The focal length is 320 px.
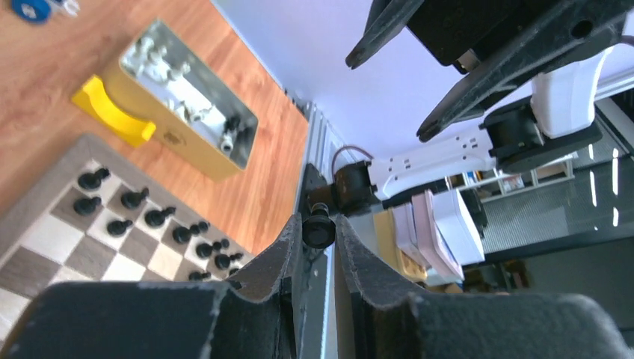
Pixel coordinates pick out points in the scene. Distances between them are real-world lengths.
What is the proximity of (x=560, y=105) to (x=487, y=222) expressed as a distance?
14.316 feet

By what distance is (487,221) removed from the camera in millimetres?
4266

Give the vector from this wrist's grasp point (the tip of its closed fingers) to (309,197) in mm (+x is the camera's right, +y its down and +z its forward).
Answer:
(-24, 12, 481)

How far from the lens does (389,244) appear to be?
0.863 metres

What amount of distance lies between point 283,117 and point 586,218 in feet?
14.740

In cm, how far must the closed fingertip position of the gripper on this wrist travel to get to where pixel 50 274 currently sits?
23.0

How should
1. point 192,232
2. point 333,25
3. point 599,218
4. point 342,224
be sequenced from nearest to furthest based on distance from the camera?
point 342,224 < point 192,232 < point 333,25 < point 599,218

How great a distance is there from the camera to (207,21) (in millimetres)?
561

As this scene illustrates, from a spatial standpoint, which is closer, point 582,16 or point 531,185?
point 582,16

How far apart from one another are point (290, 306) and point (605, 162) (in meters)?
5.160

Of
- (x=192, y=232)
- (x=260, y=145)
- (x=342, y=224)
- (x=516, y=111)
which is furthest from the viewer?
(x=260, y=145)

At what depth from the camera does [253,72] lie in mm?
632

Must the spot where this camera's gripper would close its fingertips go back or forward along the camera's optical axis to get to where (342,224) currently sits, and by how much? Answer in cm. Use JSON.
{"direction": "back", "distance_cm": 2.5}

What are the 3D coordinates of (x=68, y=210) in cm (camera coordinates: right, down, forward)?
(-21.2, 2.3, 26.6)

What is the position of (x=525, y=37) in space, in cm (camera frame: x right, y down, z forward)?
(8.9, -6.4, 14.0)

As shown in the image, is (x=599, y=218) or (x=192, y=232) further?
(x=599, y=218)

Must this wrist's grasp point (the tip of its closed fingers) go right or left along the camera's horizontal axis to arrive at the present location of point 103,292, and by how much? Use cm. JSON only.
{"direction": "left", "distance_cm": 2.2}

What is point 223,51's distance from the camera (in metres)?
0.572

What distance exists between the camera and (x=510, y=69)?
14.1 centimetres

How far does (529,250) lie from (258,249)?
4370 millimetres

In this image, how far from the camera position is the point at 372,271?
8.3 centimetres

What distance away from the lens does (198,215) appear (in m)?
0.380

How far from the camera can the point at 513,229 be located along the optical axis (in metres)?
4.089

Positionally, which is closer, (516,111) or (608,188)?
(516,111)

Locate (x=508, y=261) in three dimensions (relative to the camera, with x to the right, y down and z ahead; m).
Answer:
(2.338, 0.993, 4.035)

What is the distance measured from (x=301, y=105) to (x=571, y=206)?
437.6cm

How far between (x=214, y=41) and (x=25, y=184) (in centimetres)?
38.6
